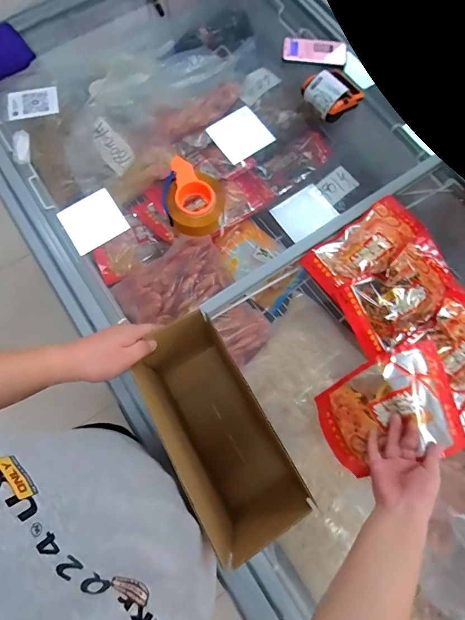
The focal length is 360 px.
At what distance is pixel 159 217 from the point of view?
3.373 feet

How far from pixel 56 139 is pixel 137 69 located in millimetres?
331

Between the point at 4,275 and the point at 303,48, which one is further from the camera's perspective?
the point at 4,275

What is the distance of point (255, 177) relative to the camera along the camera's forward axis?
1072mm

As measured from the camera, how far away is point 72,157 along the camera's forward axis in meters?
0.965

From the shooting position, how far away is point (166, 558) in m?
0.312

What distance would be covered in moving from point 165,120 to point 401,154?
0.640 m

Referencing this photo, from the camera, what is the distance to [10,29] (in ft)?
2.904

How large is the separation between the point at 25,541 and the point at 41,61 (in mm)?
1237

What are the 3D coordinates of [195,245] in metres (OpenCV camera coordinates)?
(-0.091, -0.160, 0.901)

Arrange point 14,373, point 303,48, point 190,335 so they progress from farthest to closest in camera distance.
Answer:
point 303,48 > point 190,335 > point 14,373

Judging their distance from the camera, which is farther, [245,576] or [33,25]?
[33,25]

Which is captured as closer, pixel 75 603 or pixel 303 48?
pixel 75 603

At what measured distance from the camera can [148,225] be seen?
3.354 feet

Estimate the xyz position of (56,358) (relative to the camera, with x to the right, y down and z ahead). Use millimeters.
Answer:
(-212, 58, 437)

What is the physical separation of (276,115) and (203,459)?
3.108 feet

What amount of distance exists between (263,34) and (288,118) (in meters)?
0.300

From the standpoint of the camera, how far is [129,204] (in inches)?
41.67

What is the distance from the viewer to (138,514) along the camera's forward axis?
1.081ft

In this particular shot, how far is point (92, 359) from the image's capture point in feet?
1.484

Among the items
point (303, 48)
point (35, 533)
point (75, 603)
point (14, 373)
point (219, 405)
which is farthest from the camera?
point (303, 48)

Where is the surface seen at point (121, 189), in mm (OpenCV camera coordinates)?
(-310, -336, 1015)

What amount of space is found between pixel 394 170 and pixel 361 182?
0.085 metres
